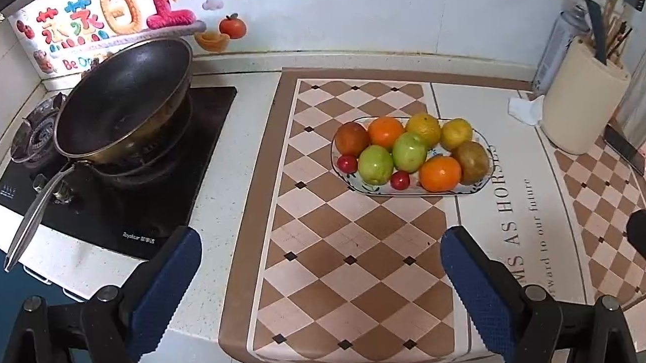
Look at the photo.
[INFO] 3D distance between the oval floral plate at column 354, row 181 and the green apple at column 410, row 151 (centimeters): 9.6
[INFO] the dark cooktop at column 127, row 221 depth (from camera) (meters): 0.443
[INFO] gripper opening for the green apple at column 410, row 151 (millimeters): 51
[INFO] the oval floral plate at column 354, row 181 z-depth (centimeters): 46.5
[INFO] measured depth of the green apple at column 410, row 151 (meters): 0.434
